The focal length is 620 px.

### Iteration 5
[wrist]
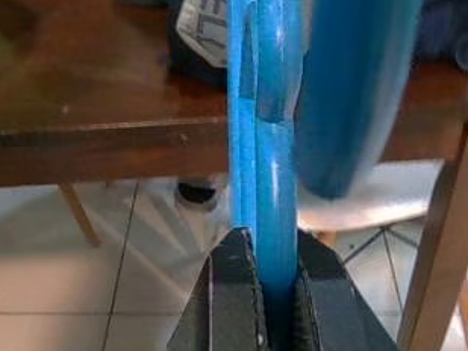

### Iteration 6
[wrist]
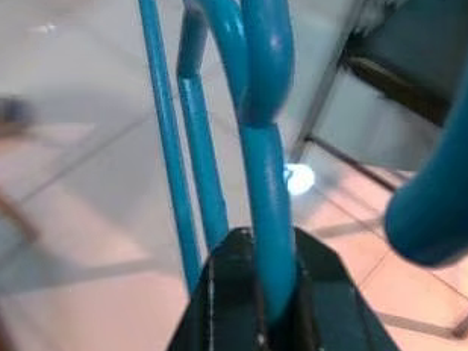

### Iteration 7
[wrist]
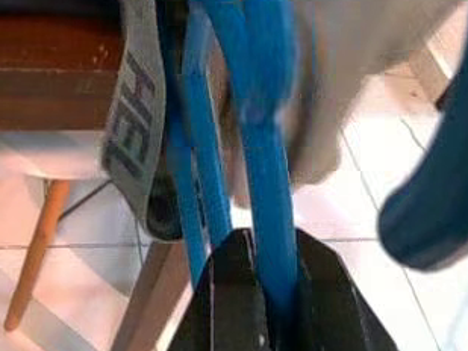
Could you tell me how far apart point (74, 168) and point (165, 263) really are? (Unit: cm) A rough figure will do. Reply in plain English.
Point (74, 168) and point (165, 263) sit about 14 centimetres from each other.
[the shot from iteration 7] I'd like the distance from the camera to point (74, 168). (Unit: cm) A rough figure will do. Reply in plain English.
Point (74, 168) lies at roughly 67 centimetres from the camera.
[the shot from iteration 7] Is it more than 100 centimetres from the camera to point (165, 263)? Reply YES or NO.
NO
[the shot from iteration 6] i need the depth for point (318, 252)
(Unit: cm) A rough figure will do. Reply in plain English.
The image puts point (318, 252) at a depth of 9 centimetres.
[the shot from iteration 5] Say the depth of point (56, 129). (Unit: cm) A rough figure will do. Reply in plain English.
Point (56, 129) appears at a camera distance of 47 centimetres.
